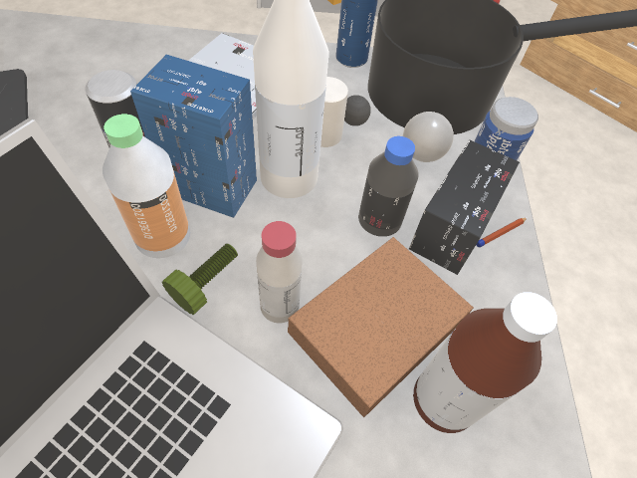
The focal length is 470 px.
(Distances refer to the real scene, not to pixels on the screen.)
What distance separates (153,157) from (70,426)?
0.255 metres

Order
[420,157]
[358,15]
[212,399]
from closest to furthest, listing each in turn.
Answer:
[212,399] → [420,157] → [358,15]

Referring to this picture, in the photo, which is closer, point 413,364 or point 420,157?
point 413,364

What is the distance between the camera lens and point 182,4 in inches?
82.30

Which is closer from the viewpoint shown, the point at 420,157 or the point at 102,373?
the point at 102,373

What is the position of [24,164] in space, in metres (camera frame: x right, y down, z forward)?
(-0.219, -0.055, 0.349)

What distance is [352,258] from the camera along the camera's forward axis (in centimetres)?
55.6

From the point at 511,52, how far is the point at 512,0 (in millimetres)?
1970

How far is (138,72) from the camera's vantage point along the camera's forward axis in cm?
72.2

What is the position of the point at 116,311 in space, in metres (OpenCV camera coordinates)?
(-0.198, 0.071, 0.460)

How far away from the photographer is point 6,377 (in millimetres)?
387

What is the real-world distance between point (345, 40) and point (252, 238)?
1.199 ft

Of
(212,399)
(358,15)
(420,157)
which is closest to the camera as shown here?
(212,399)

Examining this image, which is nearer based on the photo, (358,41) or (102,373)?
(102,373)

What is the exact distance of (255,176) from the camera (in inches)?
23.71

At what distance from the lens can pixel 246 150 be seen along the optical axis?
542 millimetres

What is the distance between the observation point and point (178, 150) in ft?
1.674

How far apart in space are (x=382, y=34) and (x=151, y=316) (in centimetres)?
46.0

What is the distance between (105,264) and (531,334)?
0.361 meters

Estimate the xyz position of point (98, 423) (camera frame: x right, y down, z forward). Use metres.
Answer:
(-0.199, 0.167, 0.424)

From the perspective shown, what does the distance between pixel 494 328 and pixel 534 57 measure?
1.936 m

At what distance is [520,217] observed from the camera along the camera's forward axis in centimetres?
60.7

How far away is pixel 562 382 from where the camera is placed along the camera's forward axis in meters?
0.486
